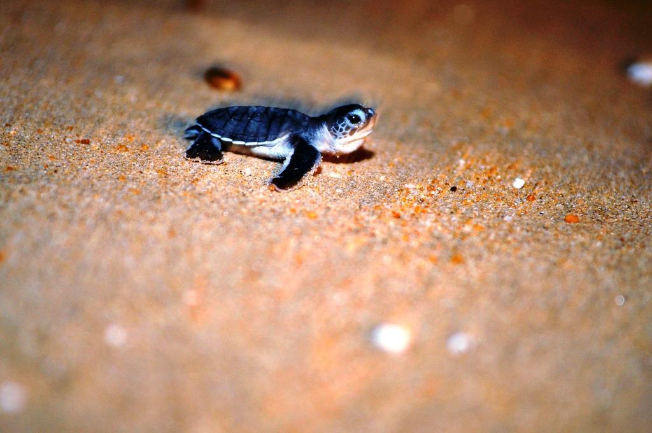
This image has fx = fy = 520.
Q1. Which is nearer to us in this shot, the baby sea turtle or the white pebble at [391, 337]? Format: JSON
A1. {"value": "white pebble"}

Q2. how long is the baby sea turtle
Measure in cm. Format: JSON
A2. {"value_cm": 7.3}

Q3. Not the length, the width: how wide is the white pebble at [391, 337]? Measure in cm. Format: JSON
A3. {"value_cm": 1.1}

